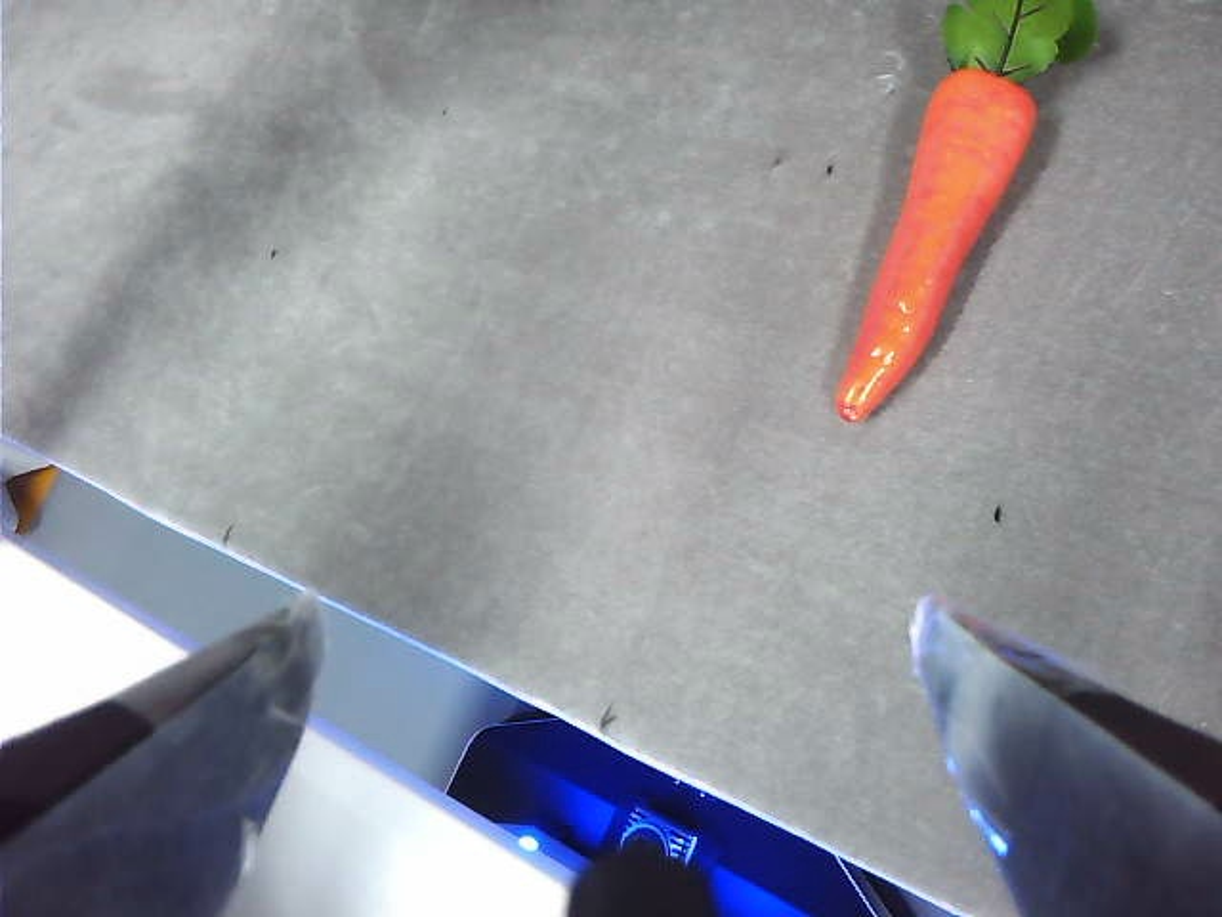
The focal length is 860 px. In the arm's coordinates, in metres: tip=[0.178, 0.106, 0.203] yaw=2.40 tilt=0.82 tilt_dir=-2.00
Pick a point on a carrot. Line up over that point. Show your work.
Carrot: pixel (978, 125)
Where the gripper would land: (793, 735)
Gap right in the image ≈ 0.088 m
Gap up in the image ≈ 0.209 m
Image right, in the arm's axes = (cos(yaw), sin(yaw)) = (cos(2.40), sin(2.40)) = (-0.737, 0.675)
Image up, in the arm's axes = (-sin(yaw), cos(yaw)) = (-0.675, -0.737)
Move = gap right * image right + gap up * image up = 0.088 * (-0.737, 0.675) + 0.209 * (-0.675, -0.737) = (-0.206, -0.095) m
Goal = tip + move = (0.178, 0.106) + (-0.206, -0.095) = (-0.028, 0.011) m
Length of the move = sqrt((-0.206)^2 + (-0.095)^2) = 0.227 m
Lined up already (within 0.02 m)? 0.227 >= 0.02, so no
